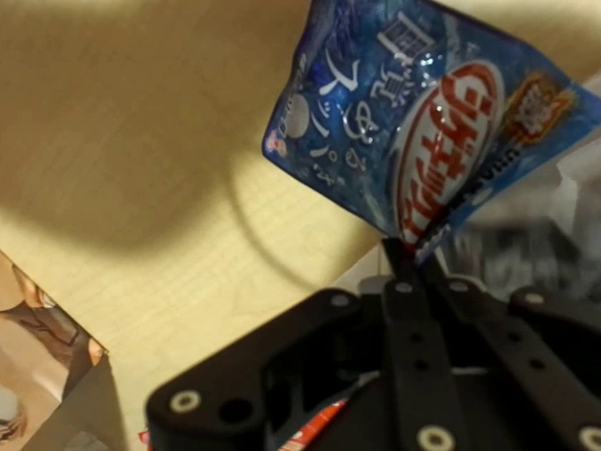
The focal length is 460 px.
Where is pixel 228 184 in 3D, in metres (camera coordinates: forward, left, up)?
(0.285, 0.044, 0.025)

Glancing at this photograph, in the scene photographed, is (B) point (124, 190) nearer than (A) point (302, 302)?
No

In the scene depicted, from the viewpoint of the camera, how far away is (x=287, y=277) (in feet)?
0.999

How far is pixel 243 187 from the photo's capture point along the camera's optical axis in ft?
0.931

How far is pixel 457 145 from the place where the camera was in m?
0.122

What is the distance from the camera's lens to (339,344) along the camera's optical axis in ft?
0.388

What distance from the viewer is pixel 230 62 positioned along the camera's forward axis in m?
0.252

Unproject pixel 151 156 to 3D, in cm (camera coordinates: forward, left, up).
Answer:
(28.9, 9.2, 4.3)

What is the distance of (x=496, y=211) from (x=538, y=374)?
0.178 metres

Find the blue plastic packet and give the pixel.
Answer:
[360, 106]

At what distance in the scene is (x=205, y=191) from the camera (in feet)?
0.957

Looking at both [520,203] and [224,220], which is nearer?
[520,203]

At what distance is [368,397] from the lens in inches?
3.51

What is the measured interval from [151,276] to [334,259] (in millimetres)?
134

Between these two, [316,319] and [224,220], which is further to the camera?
[224,220]

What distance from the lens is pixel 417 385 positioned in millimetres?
81

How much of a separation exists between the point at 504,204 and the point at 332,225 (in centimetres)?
9.9

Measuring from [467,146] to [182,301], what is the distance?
0.858 feet
